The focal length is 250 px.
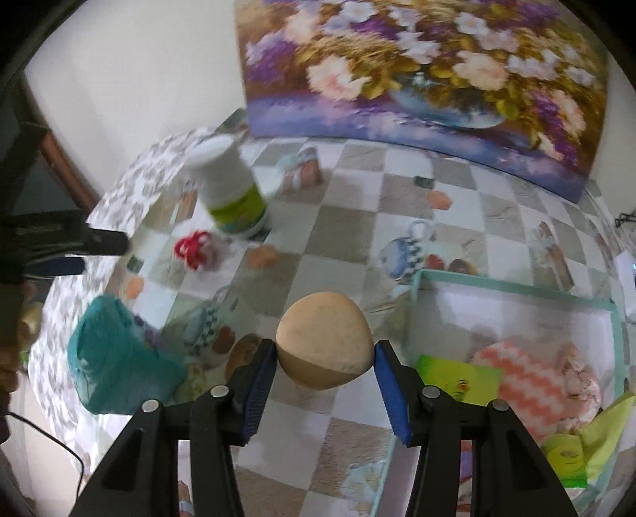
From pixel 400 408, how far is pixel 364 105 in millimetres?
359

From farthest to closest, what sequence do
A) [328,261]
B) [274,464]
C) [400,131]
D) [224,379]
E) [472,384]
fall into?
[400,131]
[328,261]
[224,379]
[274,464]
[472,384]

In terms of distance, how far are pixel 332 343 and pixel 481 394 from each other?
0.108m

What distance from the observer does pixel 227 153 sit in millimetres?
171

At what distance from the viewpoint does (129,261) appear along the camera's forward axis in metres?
0.250

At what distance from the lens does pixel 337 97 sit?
28.0cm

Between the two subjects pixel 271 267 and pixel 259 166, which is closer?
pixel 271 267

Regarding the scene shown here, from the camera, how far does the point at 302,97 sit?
29.0cm

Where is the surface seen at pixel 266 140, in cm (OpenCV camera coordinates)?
(-9.3, -23.4, 35.4)

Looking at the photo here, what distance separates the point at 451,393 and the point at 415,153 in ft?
1.007

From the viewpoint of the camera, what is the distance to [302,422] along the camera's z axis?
16.5 centimetres

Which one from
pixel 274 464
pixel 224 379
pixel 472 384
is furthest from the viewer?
pixel 224 379

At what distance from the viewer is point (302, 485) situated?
139 millimetres

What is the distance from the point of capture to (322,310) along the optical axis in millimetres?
118

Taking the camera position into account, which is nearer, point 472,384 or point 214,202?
point 472,384

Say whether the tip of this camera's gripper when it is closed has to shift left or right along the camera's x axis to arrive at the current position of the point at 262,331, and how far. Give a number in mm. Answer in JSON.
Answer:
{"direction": "left", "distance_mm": 52}

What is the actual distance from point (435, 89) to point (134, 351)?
426 millimetres

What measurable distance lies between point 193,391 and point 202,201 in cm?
17.7

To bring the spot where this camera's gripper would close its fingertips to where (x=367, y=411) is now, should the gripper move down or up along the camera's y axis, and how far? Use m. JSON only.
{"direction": "down", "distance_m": 0.063}

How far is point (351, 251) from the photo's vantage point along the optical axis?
0.756 feet

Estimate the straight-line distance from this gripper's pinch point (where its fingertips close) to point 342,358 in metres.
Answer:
0.023

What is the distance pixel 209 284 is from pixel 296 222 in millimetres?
112

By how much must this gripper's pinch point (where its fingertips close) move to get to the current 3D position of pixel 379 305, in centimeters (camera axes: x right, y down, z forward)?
(4.7, -1.5, 7.4)

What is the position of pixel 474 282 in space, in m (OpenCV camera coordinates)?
(0.126, 0.002, 0.174)

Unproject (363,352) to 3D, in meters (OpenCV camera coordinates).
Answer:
(0.019, 0.033, 0.108)

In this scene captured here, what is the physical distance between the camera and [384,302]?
0.203 metres

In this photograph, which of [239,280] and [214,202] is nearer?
[214,202]
